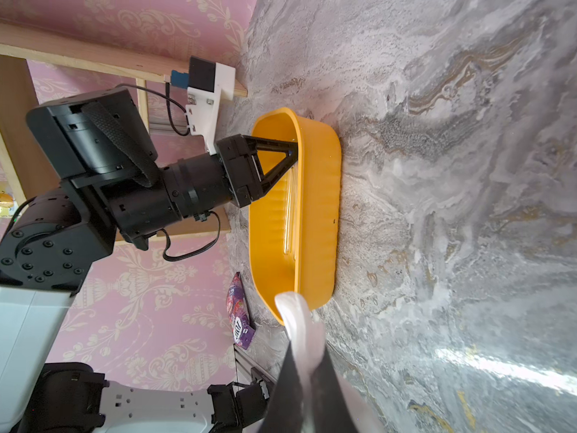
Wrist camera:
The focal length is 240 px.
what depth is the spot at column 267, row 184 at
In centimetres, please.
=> I'd estimate 27.9 cm.
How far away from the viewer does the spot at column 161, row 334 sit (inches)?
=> About 30.3 in.
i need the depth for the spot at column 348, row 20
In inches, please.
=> 10.2 in or so.
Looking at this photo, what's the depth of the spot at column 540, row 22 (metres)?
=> Around 0.125 m.
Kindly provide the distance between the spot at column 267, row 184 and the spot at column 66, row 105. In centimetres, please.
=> Close to 17.1 cm.
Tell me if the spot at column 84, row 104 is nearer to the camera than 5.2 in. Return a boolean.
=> False
